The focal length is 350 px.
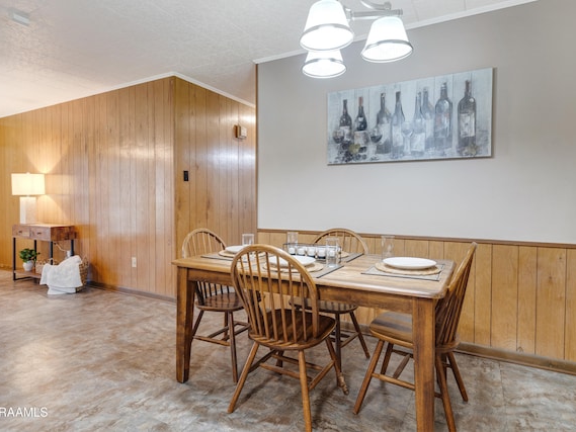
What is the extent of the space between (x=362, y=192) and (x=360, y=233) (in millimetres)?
321

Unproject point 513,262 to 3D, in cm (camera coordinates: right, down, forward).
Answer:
(148, 30, 235)

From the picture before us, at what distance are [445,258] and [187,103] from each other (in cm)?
293

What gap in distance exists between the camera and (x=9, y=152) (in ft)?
17.1

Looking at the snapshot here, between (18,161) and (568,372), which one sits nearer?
(568,372)

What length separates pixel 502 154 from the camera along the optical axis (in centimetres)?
236

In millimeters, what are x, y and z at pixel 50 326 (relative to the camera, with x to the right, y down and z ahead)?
(-1991, 922, 2928)

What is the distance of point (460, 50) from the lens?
246cm

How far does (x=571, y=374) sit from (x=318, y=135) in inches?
92.6

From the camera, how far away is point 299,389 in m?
2.00

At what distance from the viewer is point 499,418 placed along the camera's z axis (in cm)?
175

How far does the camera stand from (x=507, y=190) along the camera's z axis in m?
2.35

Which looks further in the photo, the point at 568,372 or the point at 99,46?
the point at 99,46

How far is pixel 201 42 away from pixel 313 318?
243 cm

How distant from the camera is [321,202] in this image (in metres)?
2.99

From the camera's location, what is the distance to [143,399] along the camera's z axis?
1878mm

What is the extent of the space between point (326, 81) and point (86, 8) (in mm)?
1781

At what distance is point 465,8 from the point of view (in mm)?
2376

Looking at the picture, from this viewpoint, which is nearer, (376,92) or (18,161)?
(376,92)

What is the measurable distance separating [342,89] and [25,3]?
7.43 ft

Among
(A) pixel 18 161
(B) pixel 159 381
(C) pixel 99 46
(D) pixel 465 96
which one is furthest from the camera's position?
(A) pixel 18 161

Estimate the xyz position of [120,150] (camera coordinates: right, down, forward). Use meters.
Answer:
(-1.90, -0.75, 3.99)

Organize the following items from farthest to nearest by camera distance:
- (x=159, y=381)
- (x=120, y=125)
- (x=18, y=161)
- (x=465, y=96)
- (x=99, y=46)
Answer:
(x=18, y=161), (x=120, y=125), (x=99, y=46), (x=465, y=96), (x=159, y=381)
